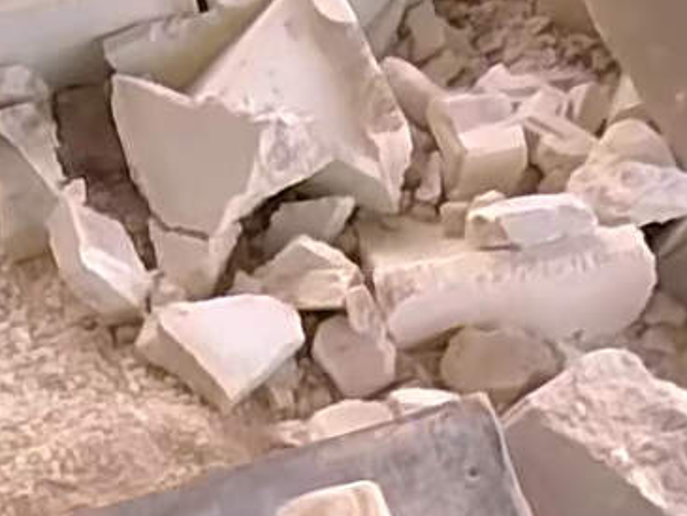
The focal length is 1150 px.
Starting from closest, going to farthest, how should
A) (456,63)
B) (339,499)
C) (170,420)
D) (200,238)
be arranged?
(339,499) → (170,420) → (200,238) → (456,63)

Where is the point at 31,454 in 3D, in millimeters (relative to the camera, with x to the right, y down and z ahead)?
(-170, 107, 624)

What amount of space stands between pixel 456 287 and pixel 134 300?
0.194 metres

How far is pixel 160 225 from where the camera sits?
29.45 inches

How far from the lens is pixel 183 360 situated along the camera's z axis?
681 millimetres

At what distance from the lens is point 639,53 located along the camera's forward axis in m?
0.758

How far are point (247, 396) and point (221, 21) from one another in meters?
0.272

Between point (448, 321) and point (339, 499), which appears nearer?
point (339, 499)

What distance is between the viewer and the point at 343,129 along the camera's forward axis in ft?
2.447

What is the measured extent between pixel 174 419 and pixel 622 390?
0.253 m

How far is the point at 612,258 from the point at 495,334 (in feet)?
0.273

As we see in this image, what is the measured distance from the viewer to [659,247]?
0.749 m

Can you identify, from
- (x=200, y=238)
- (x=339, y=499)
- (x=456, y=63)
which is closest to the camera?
(x=339, y=499)

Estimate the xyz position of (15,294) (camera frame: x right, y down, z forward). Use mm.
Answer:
(-211, 24, 734)

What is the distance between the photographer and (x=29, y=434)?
0.641 m

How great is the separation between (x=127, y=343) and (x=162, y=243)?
0.249ft

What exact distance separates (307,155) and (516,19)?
0.941 feet

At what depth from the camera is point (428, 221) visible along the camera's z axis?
0.777 m

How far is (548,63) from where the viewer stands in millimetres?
910

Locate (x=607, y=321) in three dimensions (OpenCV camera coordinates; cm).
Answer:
(16.9, 4.0, 75.2)

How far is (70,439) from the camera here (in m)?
0.638

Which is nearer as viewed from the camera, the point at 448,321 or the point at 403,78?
the point at 448,321

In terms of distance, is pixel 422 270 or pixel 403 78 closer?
pixel 422 270
